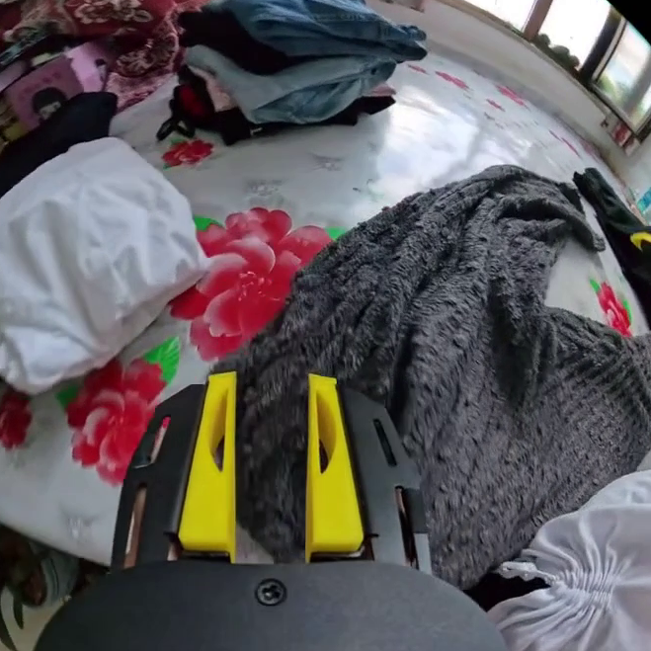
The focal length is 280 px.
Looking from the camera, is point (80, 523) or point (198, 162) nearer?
point (80, 523)

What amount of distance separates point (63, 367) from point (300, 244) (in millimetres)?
276

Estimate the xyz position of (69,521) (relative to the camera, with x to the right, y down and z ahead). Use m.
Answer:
(-0.258, 0.191, 0.152)

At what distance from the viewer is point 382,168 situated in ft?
1.38

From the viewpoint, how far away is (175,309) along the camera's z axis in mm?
268

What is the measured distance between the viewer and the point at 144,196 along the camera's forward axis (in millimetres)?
224

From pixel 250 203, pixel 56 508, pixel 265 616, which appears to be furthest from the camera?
pixel 250 203

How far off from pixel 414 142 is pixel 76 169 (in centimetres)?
55.5

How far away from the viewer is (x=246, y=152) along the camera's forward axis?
0.39m

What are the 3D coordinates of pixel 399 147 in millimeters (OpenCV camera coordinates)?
(146, -331, 465)

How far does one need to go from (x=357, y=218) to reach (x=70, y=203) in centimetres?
32.5

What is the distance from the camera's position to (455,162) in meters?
0.49

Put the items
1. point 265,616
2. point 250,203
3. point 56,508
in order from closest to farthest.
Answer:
point 265,616, point 56,508, point 250,203

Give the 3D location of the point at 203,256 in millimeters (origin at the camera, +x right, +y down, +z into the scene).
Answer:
(-120, -74, 263)

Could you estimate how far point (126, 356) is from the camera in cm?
23.9

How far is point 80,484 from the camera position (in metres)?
0.17

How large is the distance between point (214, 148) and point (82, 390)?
401mm

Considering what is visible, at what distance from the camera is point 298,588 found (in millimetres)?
38

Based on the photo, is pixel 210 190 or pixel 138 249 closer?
pixel 138 249

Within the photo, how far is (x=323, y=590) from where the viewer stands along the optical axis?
3.8cm

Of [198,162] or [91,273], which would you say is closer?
[91,273]

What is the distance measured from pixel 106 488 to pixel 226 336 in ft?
0.65

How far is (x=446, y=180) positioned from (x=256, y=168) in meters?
0.32
